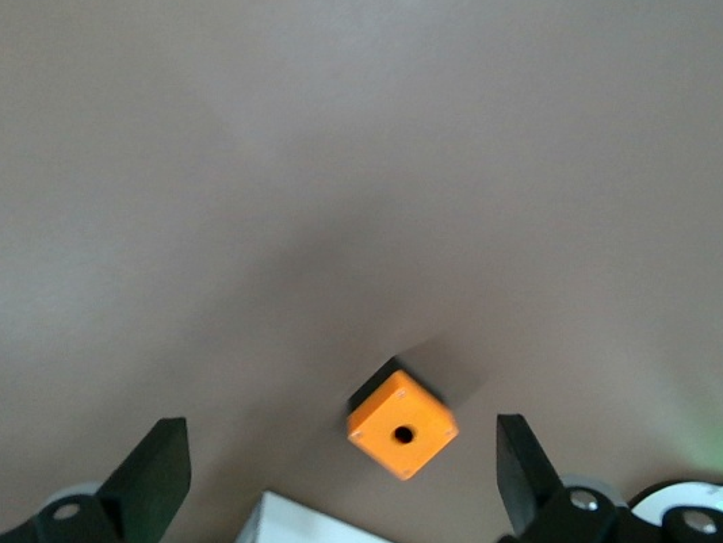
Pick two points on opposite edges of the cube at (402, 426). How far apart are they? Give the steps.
True size ~ 8.6 cm
Edges: (370, 394), (433, 457)
Apparent size = sqrt((433 - 370)**2 + (457 - 394)**2) = 89 px
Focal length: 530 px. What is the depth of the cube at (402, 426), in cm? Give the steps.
Depth = focal length * true size / apparent size = 530 * 8.6 / 89 = 51.2 cm
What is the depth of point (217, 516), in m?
0.58
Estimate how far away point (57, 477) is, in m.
0.55
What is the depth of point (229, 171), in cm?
48.2
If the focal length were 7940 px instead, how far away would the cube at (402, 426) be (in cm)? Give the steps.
Depth = focal length * true size / apparent size = 7940 * 8.6 / 89 = 767.2 cm
